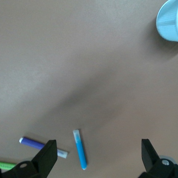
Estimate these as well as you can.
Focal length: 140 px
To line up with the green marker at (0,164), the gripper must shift left.
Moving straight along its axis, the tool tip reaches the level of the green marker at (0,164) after 23.7cm.
